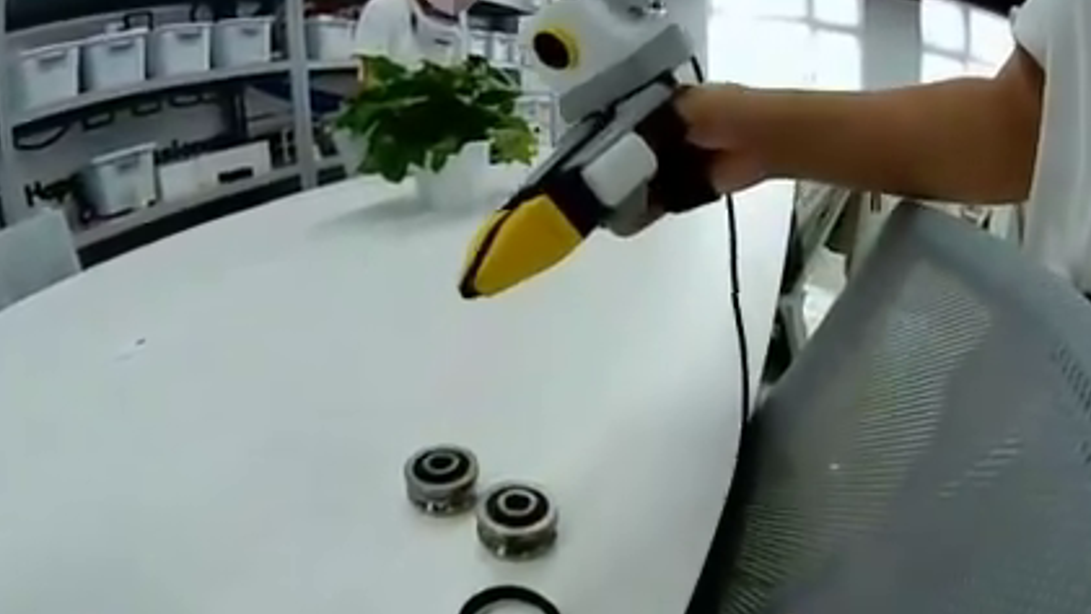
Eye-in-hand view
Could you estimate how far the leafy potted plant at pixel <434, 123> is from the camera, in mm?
approximately 879 mm
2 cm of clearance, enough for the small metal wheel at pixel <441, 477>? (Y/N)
N
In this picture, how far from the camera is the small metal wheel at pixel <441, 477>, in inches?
approximately 11.5 in
